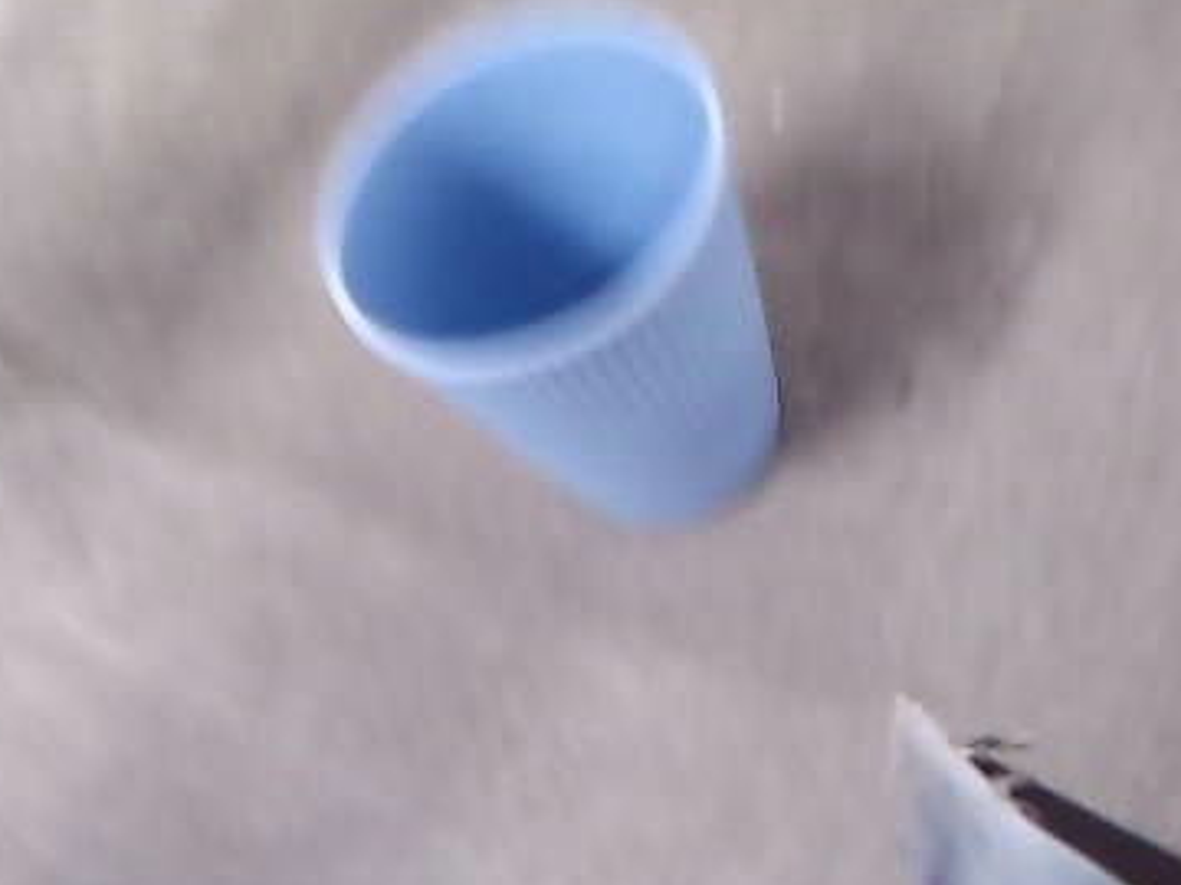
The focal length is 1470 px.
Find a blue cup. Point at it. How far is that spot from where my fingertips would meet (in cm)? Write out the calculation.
Where the fingertips would meet: pixel (395, 762), depth ≈ 13.4 cm
Blue cup: pixel (536, 244), depth ≈ 34.4 cm
Ahead = object depth - fingertip depth = 34.4 - 13.4 = 21.0 cm
Right of the fingertips ≈ 3.3 cm
Down from the fingertips ≈ -8.0 cm
Distance = sqrt(ahead^2 + right^2 + down^2) = sqrt(21.0^2 + 3.3^2 + (-8.0)^2) = 22.7 cm
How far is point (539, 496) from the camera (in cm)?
37.7
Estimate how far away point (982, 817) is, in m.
0.114
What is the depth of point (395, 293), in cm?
30.5
